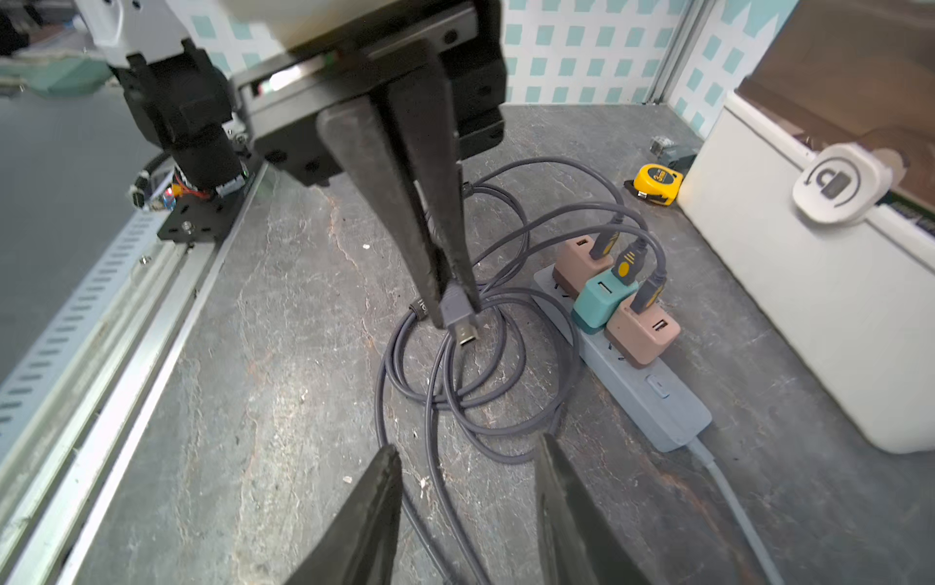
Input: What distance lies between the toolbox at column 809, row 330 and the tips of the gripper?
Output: Distance from the fingertips to the toolbox at column 809, row 330: 37.0 cm.
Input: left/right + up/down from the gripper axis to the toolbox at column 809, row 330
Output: To line the gripper up with the toolbox at column 809, row 330 in its own frame, it should move 31.1 cm to the right and 7.8 cm down.
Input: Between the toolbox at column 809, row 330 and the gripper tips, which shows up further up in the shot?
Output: In the shot, the toolbox at column 809, row 330 appears further up.
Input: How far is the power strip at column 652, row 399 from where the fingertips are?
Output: Measured from the fingertips, the power strip at column 652, row 399 is 22.1 cm away.
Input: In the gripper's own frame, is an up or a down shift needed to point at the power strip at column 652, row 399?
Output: To aim directly at the power strip at column 652, row 399, the end effector must shift, in its own frame, down.
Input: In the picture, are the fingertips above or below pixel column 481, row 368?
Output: In the picture, the fingertips are below pixel column 481, row 368.
